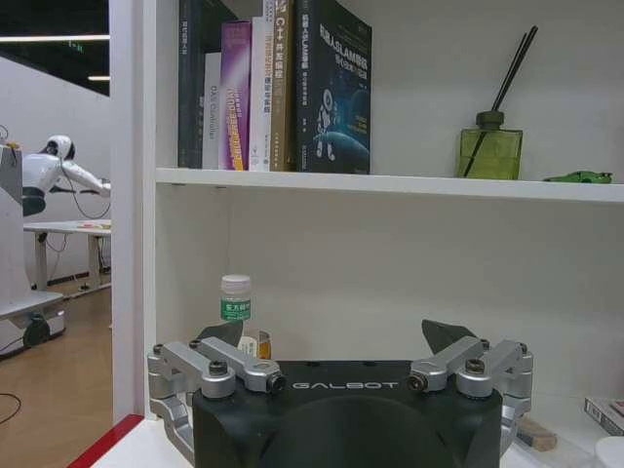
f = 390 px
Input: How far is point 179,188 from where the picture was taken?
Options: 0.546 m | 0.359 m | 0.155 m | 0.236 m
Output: 0.546 m
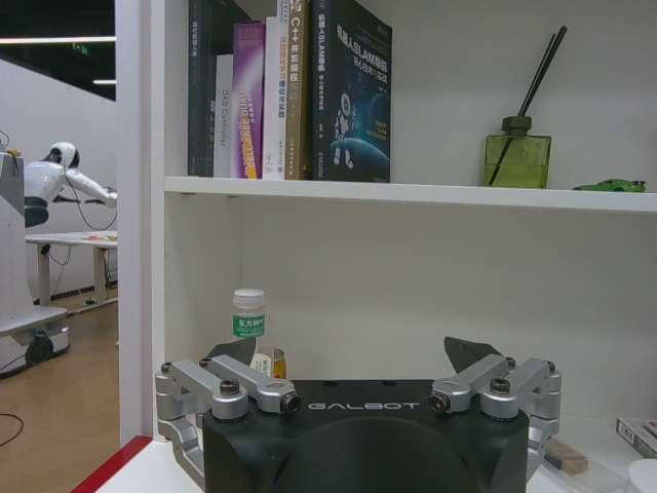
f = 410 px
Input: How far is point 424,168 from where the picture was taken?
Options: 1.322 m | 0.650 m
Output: 0.650 m
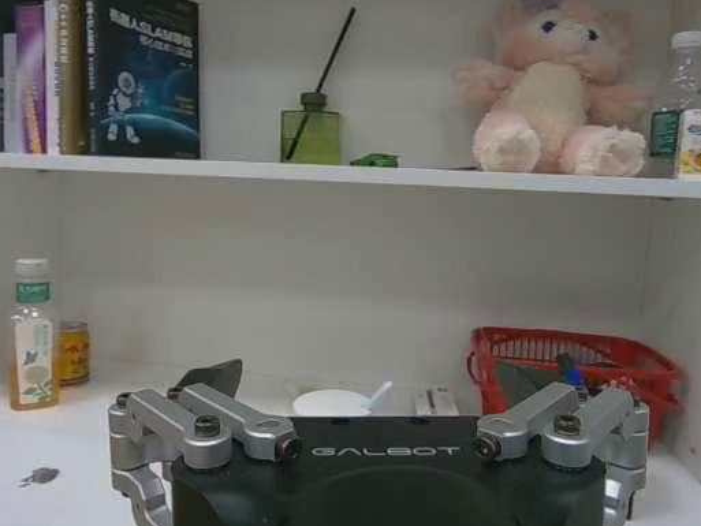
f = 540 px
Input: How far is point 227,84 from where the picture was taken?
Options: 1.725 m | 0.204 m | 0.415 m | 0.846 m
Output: 0.846 m
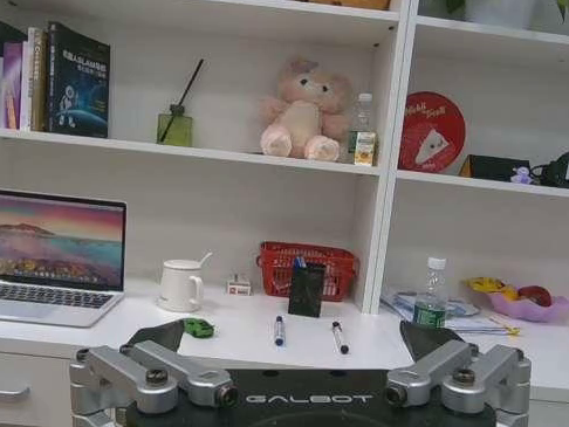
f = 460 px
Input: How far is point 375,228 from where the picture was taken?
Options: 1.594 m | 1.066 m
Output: 1.066 m
